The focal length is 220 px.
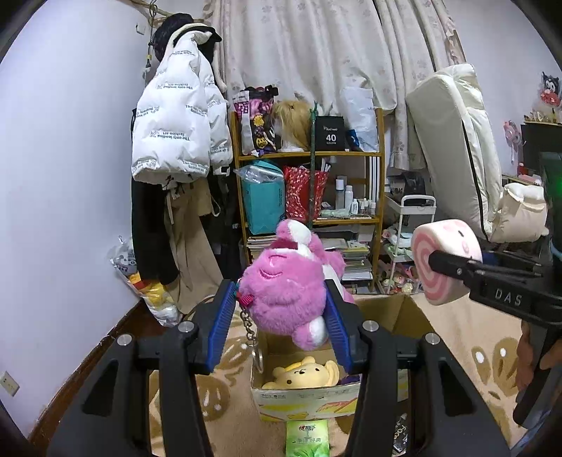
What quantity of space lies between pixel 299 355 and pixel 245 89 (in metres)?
0.954

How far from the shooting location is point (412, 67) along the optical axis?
80.7cm

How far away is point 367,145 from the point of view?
888mm

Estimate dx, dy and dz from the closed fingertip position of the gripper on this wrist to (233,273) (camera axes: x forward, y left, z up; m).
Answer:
(1.004, 0.237, -0.206)

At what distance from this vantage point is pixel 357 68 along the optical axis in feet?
2.726

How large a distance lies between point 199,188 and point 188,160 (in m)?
0.336

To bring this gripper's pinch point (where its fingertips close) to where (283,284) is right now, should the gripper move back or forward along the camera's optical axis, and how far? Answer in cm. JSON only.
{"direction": "back", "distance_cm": 3.1}

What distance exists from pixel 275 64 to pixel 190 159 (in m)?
0.782

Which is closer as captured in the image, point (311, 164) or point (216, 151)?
point (216, 151)

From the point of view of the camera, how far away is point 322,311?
102 mm

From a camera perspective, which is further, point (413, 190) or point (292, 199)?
point (292, 199)

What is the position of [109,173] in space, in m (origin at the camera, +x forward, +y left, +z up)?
(0.771, 0.797, 0.261)

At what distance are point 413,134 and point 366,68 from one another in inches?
17.60

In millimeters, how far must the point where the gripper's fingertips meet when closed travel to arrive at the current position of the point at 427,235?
141

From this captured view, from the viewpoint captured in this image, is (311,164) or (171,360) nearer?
(171,360)

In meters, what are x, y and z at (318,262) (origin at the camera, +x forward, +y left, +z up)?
(0.116, -0.022, -0.018)

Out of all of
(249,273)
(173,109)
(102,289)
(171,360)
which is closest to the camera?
(171,360)

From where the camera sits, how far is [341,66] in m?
0.857

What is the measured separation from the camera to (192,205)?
36.30 inches

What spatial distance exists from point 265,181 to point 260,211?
14.0cm

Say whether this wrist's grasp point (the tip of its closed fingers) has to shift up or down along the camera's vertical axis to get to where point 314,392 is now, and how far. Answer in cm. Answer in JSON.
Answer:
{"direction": "down", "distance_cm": 13.4}

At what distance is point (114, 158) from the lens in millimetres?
790

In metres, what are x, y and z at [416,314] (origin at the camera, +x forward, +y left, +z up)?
(0.265, -0.213, -0.131)

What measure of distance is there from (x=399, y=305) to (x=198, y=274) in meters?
0.923

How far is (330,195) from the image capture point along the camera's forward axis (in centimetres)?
110.6

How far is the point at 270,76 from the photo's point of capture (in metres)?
0.951

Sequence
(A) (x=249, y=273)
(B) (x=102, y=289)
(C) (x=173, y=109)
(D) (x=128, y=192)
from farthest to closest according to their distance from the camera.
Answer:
(D) (x=128, y=192) > (B) (x=102, y=289) > (C) (x=173, y=109) > (A) (x=249, y=273)
